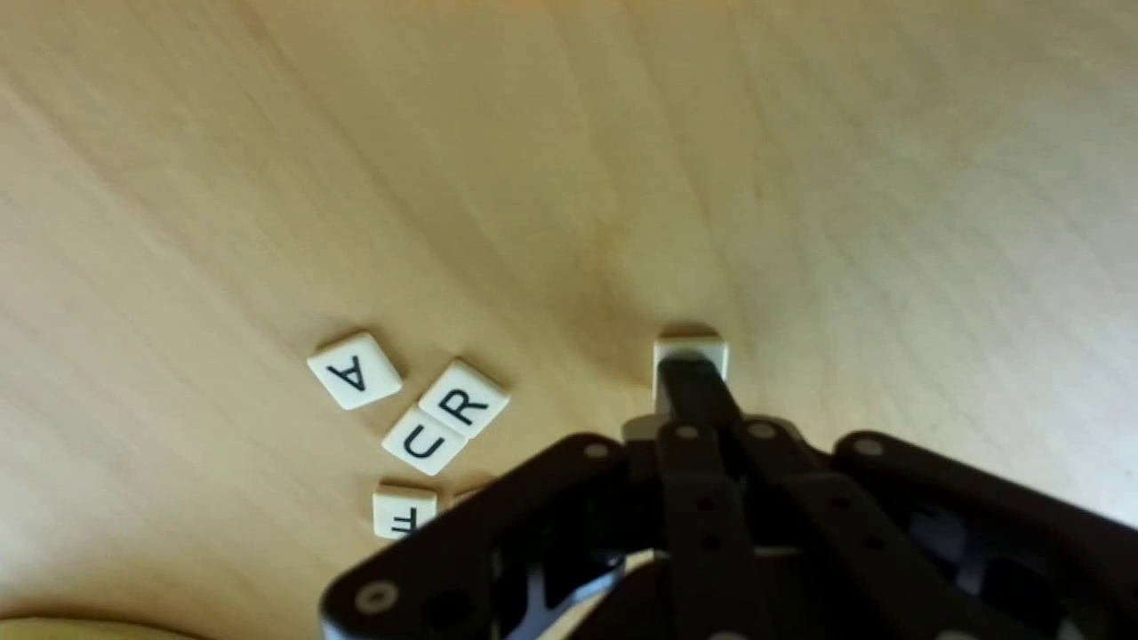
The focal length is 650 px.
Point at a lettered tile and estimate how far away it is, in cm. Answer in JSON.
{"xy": [353, 370], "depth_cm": 17.2}
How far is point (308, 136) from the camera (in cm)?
14.6
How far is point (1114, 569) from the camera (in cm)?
9.0
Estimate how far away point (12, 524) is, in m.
0.214
